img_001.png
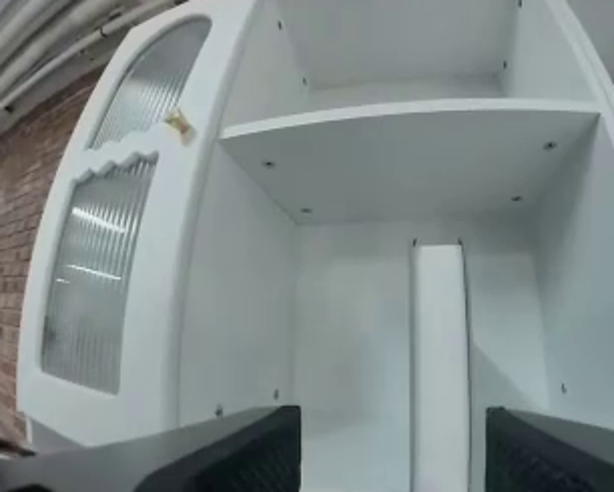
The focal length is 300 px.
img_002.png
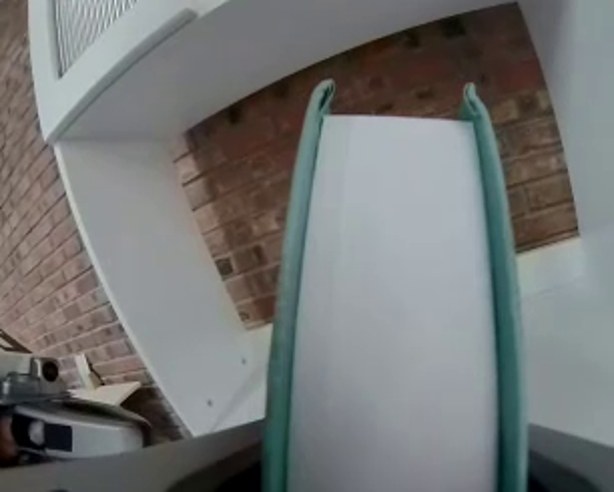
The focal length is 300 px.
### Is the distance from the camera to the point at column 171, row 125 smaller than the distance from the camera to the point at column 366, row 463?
No.

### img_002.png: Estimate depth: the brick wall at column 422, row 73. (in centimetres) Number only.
49.0

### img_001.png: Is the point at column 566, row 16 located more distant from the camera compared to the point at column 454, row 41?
No.

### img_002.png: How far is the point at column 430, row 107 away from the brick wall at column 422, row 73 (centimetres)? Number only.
6.6

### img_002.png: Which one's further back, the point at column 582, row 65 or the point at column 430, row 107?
point at column 430, row 107

